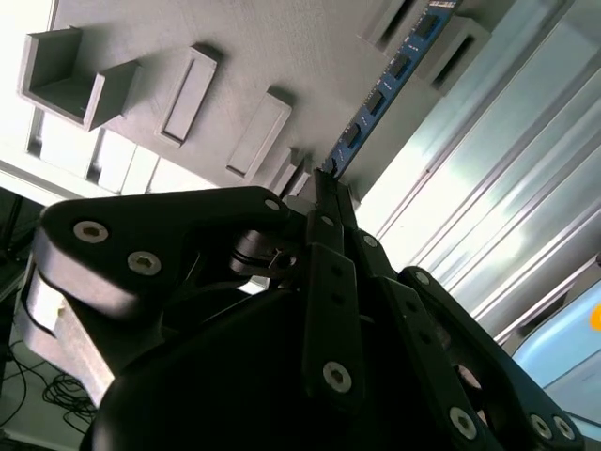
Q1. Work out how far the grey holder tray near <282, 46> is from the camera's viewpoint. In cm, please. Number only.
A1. 20.5

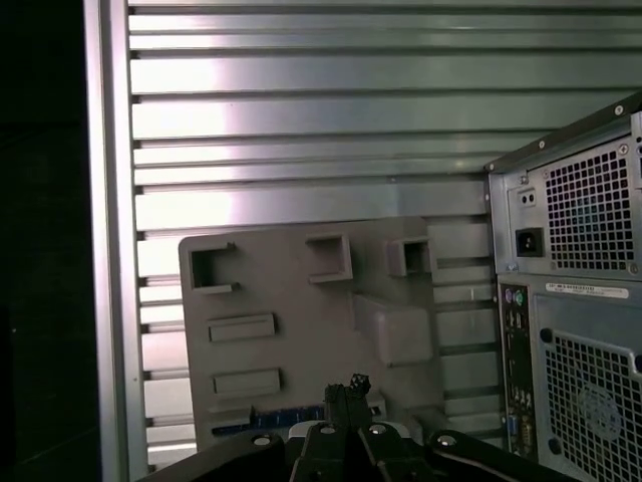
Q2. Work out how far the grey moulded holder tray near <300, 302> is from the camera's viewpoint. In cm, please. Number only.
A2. 34.2

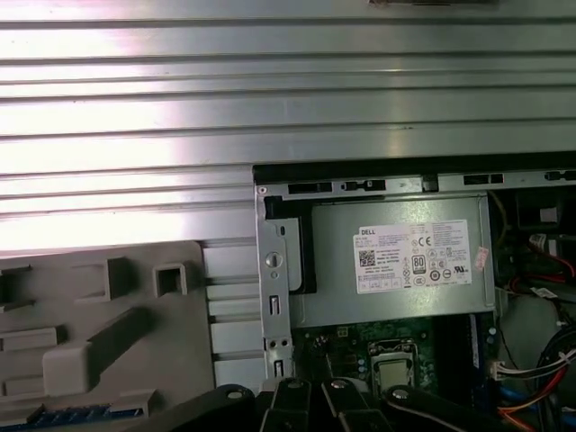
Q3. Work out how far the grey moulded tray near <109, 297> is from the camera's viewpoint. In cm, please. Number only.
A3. 32.1

